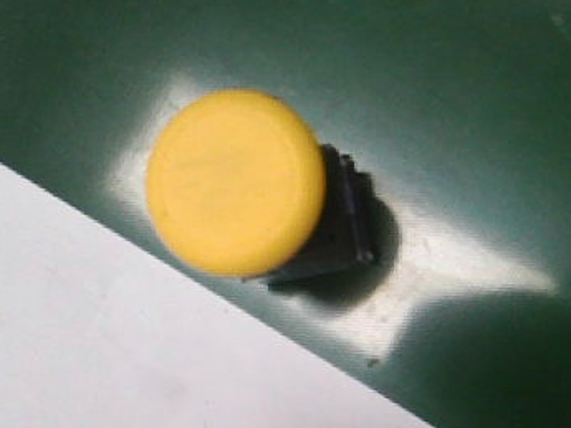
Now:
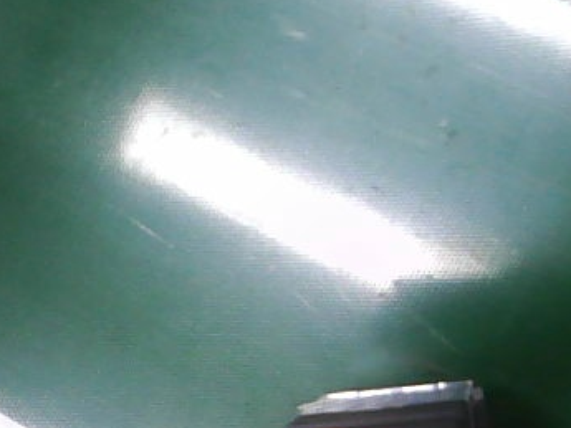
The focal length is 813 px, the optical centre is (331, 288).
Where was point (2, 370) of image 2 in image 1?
[124, 204]
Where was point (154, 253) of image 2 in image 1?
hidden
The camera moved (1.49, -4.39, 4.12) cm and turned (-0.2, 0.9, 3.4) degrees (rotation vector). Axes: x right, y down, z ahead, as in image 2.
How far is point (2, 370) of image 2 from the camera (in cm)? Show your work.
Match in image 1: (124, 204)
Lens distortion: small
Corrected for the turn = (124, 204) rotated by (0.2, -0.9, -3.4) degrees = (106, 214)
Shift in y = 214 − 370 = -156 px
Pixels from centre = 214 − 288 = -74 px
Depth = (focal length × move down − pixels from centre × move ahead) ÷ shift = (813 × (-4.39) − (-74) × 4.12) ÷ (-156) = (-3569.07 − (-304.88)) ÷ (-156) = -3264.19 ÷ (-156) = 20.9 cm
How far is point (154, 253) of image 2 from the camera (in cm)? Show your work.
Match in image 1: hidden, so can't triangulate
Depth by eye ≈ 20.1 cm
